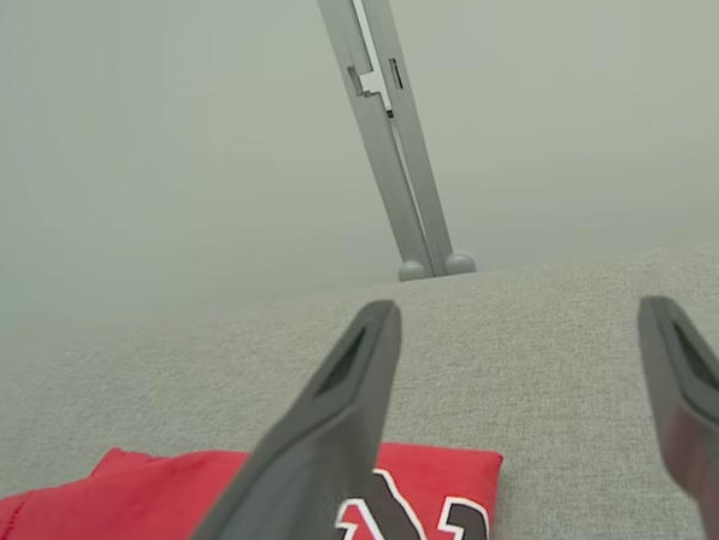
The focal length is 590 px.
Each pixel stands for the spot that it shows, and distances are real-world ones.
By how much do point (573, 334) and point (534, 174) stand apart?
0.425m

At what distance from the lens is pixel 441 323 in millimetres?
396

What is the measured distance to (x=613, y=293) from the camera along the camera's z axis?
36.4cm

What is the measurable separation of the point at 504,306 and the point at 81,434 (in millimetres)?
276

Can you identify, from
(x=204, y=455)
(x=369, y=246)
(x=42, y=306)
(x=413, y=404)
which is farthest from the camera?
(x=42, y=306)

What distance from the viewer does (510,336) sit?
35.2 centimetres

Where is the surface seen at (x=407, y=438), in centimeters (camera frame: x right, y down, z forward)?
(2.4, 8.4, 30.0)

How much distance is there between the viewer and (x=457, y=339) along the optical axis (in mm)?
368

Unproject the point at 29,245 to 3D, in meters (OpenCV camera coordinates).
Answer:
(-0.470, -0.036, 0.984)

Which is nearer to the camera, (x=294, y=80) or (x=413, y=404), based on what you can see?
(x=413, y=404)

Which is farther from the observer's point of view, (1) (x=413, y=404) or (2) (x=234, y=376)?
(2) (x=234, y=376)

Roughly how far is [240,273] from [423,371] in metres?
0.598

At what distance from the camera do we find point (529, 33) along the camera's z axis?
2.114 feet

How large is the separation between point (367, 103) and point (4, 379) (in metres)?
0.457

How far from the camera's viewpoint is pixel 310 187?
0.817 meters

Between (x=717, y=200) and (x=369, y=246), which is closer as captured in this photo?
(x=717, y=200)

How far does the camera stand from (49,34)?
81.8 cm

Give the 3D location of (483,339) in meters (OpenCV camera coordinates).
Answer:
(0.075, 0.043, 0.359)

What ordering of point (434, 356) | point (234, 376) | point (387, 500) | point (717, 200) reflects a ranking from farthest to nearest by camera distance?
1. point (717, 200)
2. point (234, 376)
3. point (434, 356)
4. point (387, 500)

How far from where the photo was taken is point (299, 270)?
2.896 feet

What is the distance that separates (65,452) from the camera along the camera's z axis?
0.396 m

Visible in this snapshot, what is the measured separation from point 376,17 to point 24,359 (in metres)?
0.486

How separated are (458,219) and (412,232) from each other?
6.6 centimetres
